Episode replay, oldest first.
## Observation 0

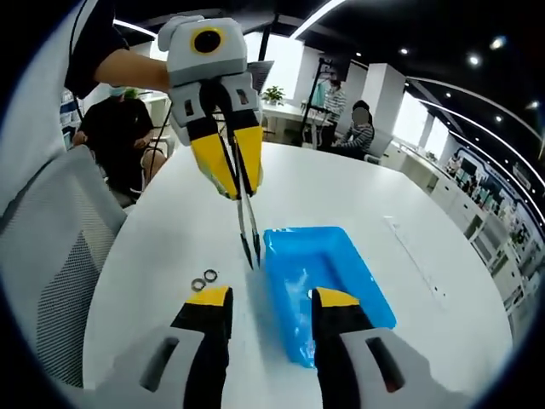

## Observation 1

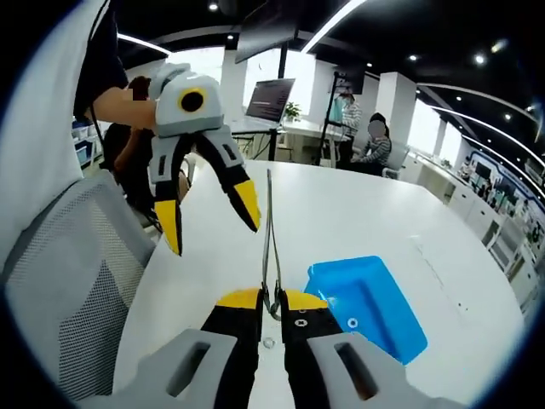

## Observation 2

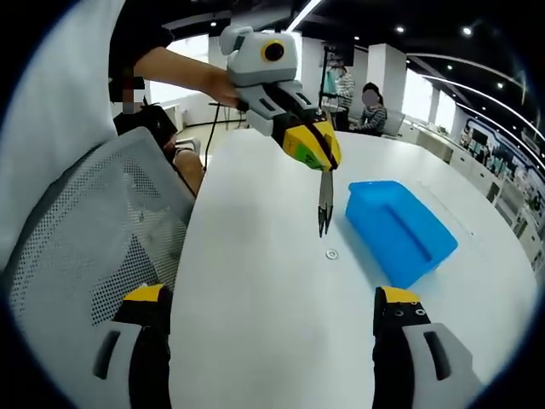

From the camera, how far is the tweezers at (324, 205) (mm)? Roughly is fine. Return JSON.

{"answer_mm": 179}

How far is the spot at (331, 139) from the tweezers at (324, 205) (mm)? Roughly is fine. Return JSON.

{"answer_mm": 67}

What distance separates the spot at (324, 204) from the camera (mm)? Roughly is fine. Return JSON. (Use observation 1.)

{"answer_mm": 454}

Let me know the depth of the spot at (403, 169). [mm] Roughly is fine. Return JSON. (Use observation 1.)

{"answer_mm": 2549}

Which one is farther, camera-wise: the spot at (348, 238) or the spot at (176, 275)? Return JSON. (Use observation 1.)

{"answer": "spot at (348, 238)"}

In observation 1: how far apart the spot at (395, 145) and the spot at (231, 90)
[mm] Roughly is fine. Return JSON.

{"answer_mm": 3686}

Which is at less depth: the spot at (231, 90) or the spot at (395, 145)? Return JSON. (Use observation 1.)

{"answer": "spot at (395, 145)"}

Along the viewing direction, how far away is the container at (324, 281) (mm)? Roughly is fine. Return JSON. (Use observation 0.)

{"answer_mm": 233}

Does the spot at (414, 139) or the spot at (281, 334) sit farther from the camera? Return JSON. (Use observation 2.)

{"answer": "spot at (414, 139)"}

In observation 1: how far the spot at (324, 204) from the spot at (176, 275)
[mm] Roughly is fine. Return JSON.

{"answer_mm": 376}

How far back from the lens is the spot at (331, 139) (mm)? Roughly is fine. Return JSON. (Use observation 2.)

{"answer_mm": 150}

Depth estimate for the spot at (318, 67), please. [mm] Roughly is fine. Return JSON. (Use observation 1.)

{"answer_mm": 3276}

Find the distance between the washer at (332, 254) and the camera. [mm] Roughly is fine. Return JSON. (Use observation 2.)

{"answer_mm": 213}

